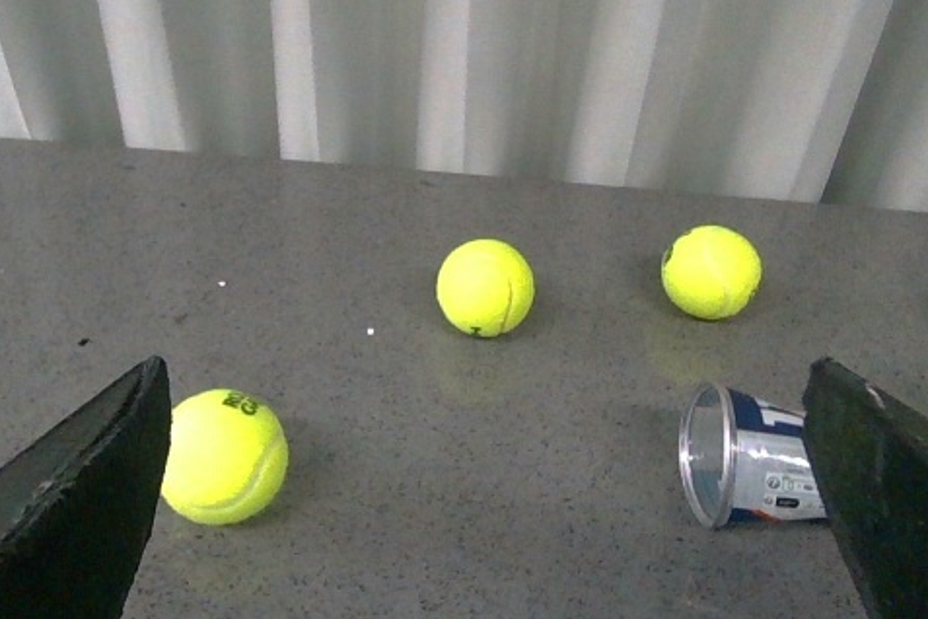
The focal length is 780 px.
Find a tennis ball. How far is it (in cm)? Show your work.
Position in the image: (226, 462)
Opposite edges: (217, 524), (236, 393)
Size in the image = √((236 − 217)² + (524 − 393)²) = 132 px
Real size ≈ 6.4 cm
Depth = focal length × real size / size in the image = 780 × 6.4 / 132 = 37.8 cm
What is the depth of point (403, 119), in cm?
75.7
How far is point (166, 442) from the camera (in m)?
0.102
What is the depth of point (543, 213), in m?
0.706
